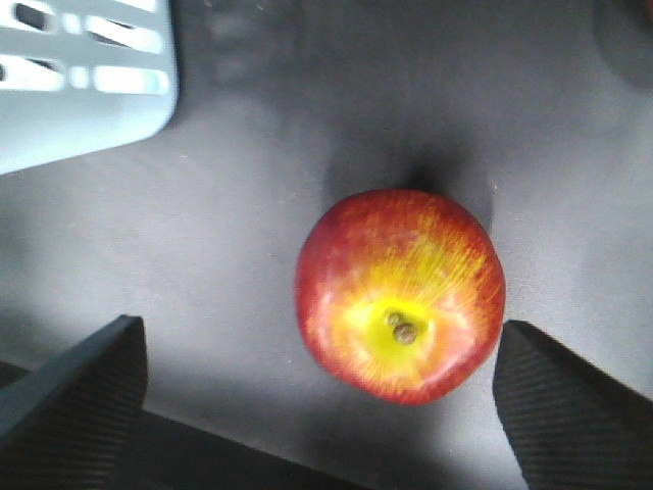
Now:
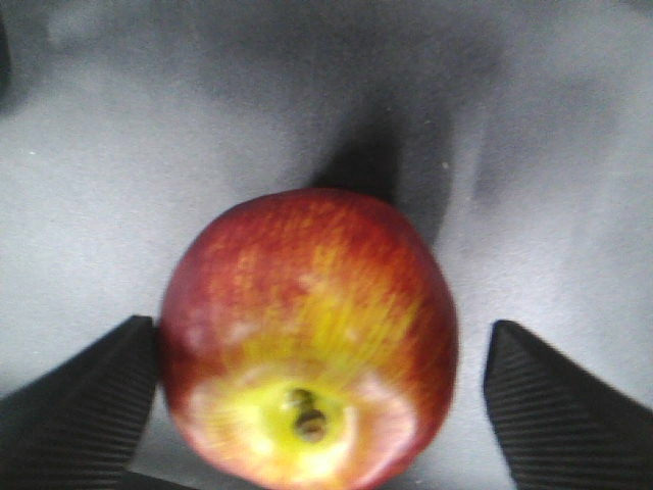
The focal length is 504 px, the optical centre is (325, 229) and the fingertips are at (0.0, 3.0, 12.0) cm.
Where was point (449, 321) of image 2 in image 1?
[501, 277]
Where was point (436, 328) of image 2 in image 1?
[494, 277]
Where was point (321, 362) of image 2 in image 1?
[421, 284]
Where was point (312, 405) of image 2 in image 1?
[405, 321]
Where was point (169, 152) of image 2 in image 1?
[289, 163]
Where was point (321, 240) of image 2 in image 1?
[422, 211]
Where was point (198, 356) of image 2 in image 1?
[337, 278]
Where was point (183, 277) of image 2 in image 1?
[323, 231]
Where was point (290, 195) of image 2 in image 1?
[394, 187]
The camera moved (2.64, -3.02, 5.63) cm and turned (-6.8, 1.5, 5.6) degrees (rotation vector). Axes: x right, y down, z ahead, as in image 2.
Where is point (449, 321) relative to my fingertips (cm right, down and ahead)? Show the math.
Same point in image 1: (501, 277)
Lens distortion: small
Corrected for the turn = (501, 277) rotated by (6.8, -1.5, -5.6) degrees = (487, 200)
Shift in y = 200 - 321 = -121 px
Pixels from centre = 200 - 229 = -29 px
Depth = (focal length * move down - pixels from centre * move ahead) / shift = (504 * (-3.02) - (-29) * 5.63) / (-121) = (-1522.08 - (-163.27)) / (-121) = -1358.81 / (-121) = 11.2 cm
Right of the camera = (x - centre x) * depth / focal length = (449 - 325) * 11.2 / 504 = 2.8 cm
Down from the camera = (y - centre y) * depth / focal length = (321 - 229) * 11.2 / 504 = 2.0 cm
From the fingertips = (right, down, depth) - fingertips = (2.8, 2.0, 11.2) - (0.0, 3.0, 12.0) = (2.8, -1.0, -0.8) cm
Between the fingers? maybe
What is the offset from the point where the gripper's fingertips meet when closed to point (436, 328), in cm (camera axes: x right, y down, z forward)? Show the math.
Same point in image 1: (494, 277)
Lens distortion: small
Corrected for the turn = (494, 277) rotated by (6.8, -1.5, -5.6) degrees = (480, 201)
Shift in y = 201 - 328 = -127 px
Pixels from centre = 201 - 229 = -28 px
Depth = (focal length * move down - pixels from centre * move ahead) / shift = (504 * (-3.02) - (-28) * 5.63) / (-127) = (-1522.08 - (-157.64)) / (-127) = -1364.44 / (-127) = 10.7 cm
Right of the camera = (x - centre x) * depth / focal length = (436 - 325) * 10.7 / 504 = 2.4 cm
Down from the camera = (y - centre y) * depth / focal length = (328 - 229) * 10.7 / 504 = 2.1 cm
From the fingertips = (right, down, depth) - fingertips = (2.4, 2.1, 10.7) - (0.0, 3.0, 12.0) = (2.4, -0.9, -1.3) cm
Between the fingers? maybe
